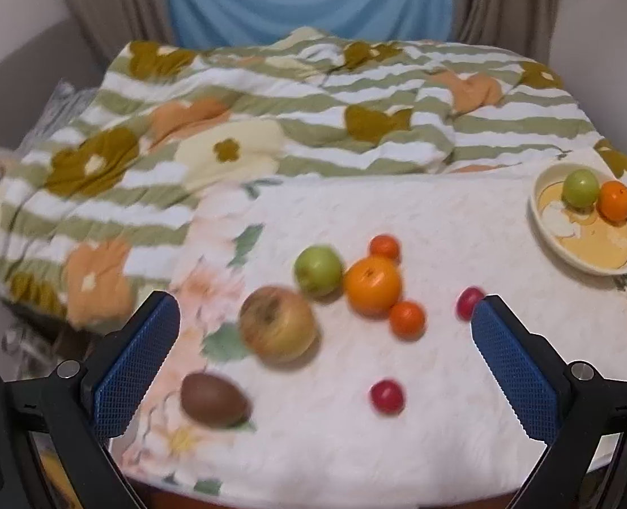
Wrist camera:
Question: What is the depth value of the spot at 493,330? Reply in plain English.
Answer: Somewhere near 9.4 centimetres.

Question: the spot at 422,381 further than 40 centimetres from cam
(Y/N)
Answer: N

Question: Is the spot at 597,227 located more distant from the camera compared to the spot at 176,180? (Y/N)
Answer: N

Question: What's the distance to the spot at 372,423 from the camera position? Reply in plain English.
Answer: Maybe 29.2 centimetres.

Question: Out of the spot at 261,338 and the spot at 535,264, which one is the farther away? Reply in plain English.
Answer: The spot at 535,264 is further.

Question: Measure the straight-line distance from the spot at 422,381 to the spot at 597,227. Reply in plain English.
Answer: Roughly 32.2 centimetres in a straight line.

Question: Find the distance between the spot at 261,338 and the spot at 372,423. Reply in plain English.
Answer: About 12.8 centimetres, straight-line.

